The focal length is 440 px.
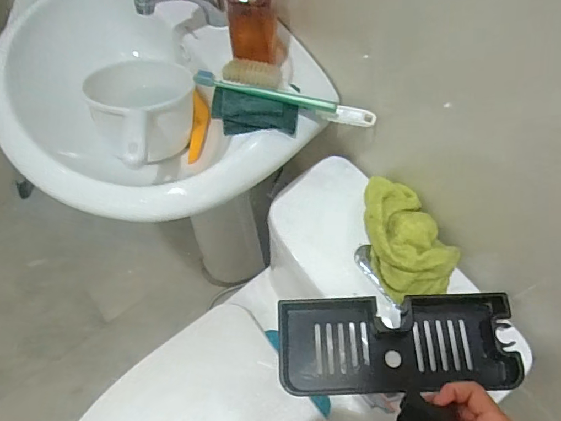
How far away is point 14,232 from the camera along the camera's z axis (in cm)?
139.0

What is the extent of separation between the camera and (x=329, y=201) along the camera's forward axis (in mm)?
651

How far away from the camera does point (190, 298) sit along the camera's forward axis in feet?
4.353

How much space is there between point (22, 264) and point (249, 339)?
0.919 metres

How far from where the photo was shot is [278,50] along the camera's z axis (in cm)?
62.4

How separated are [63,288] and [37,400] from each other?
1.068ft

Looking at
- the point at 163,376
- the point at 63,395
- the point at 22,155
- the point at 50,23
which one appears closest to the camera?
the point at 22,155

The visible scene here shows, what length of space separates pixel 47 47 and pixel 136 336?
0.831 meters

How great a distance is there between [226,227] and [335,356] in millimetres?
568

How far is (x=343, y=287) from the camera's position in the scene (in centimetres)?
60.7

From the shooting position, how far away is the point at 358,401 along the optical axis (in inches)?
31.16

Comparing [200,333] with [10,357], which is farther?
[10,357]

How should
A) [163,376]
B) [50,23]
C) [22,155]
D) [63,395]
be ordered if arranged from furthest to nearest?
1. [63,395]
2. [163,376]
3. [50,23]
4. [22,155]

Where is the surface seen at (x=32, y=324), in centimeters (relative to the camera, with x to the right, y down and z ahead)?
(-73.6, 33.7, 130.0)

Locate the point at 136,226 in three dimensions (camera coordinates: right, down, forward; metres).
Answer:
(-0.471, 0.052, 1.438)

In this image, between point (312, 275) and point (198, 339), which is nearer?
point (312, 275)

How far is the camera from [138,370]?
0.799 metres

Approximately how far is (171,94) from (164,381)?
0.500 metres

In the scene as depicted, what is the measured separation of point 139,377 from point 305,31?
64.9 centimetres

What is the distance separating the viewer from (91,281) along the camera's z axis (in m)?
1.375

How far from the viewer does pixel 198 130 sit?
668mm

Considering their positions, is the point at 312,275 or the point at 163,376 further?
the point at 163,376

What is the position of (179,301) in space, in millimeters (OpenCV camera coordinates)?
(-299, 272, 1306)
